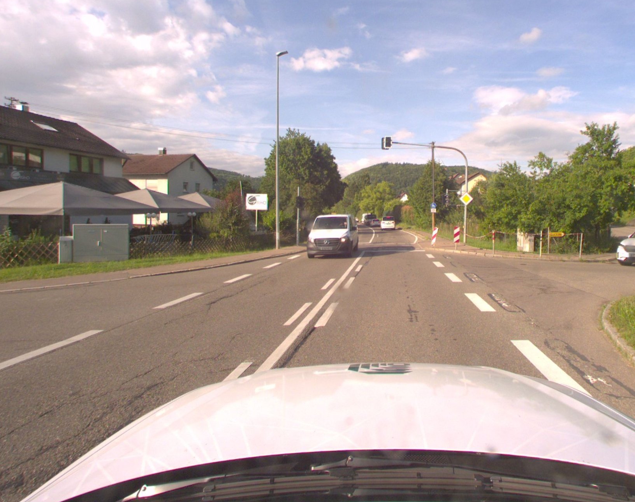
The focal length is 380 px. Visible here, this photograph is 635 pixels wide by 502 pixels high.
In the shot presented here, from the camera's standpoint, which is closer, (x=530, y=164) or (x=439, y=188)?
(x=530, y=164)

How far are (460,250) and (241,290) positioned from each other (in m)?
11.1

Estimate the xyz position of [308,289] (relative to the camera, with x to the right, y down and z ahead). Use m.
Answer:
(-0.14, 0.86, 8.87)

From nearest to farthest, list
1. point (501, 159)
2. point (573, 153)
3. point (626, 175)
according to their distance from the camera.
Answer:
point (626, 175) → point (573, 153) → point (501, 159)

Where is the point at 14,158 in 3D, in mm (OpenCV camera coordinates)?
(-20665, -6496, 29470)

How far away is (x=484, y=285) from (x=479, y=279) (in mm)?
800

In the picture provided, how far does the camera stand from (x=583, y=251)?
16.6 metres

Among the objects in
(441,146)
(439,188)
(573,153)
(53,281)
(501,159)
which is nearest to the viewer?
(53,281)

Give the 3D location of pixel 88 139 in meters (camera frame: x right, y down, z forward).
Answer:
(-18.69, -9.29, 34.20)

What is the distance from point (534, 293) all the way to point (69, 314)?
902 centimetres

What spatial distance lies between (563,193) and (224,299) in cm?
1624

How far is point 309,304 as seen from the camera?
730cm

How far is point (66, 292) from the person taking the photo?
11.0 m

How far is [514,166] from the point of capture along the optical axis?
17799 millimetres

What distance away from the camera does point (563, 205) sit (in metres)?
16.4

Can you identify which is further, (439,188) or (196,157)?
(196,157)

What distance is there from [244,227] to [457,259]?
12.6 meters

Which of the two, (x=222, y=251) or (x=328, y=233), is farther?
(x=222, y=251)

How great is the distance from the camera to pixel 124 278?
13.0 m

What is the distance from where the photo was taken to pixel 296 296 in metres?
8.14

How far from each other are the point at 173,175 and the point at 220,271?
3502 cm

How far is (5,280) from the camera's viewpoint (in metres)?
13.6

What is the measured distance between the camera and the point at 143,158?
161 feet
